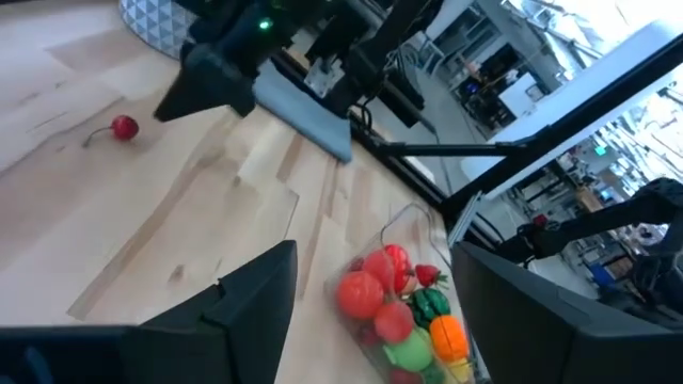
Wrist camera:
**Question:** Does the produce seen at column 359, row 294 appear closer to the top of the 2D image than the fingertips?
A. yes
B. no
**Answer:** B. no

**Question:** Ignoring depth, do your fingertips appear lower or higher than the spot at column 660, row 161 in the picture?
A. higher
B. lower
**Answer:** B. lower

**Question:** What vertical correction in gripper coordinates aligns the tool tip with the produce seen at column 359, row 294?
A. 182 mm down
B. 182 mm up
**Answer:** A. 182 mm down

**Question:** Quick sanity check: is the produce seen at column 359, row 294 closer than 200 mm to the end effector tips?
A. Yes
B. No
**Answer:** B. No

